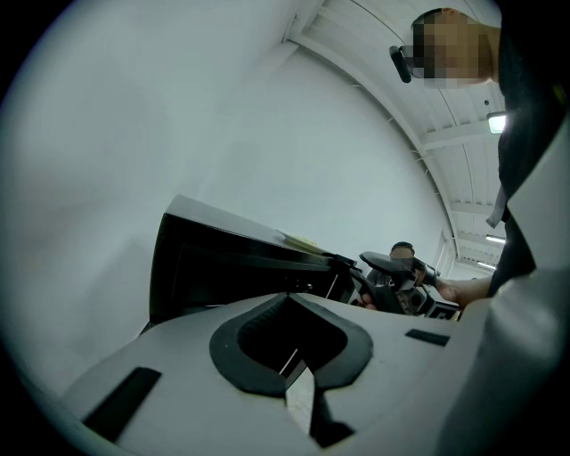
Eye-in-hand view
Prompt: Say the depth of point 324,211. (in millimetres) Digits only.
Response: 1010

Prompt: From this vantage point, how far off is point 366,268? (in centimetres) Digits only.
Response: 126.0

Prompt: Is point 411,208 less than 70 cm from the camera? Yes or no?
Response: No.

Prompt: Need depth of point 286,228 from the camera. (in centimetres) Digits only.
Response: 93.2

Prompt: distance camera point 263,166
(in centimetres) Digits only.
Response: 81.8

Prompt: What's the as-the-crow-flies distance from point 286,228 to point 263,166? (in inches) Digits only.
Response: 17.6

